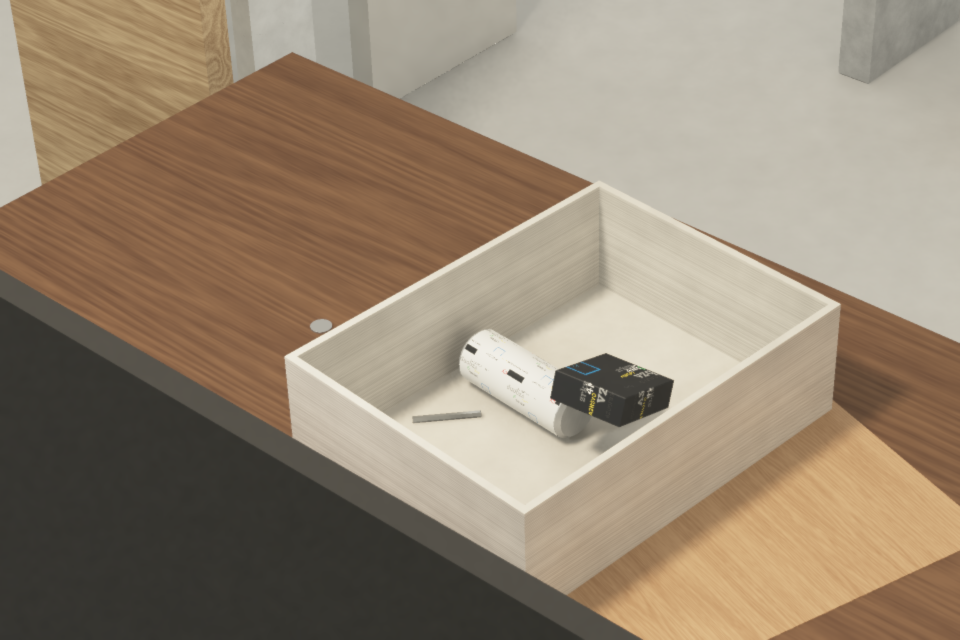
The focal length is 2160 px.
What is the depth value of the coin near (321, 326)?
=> 2.14m
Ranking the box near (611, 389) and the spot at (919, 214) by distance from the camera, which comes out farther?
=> the spot at (919, 214)
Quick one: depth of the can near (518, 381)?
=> 1.99m
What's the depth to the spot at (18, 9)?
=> 3.11m
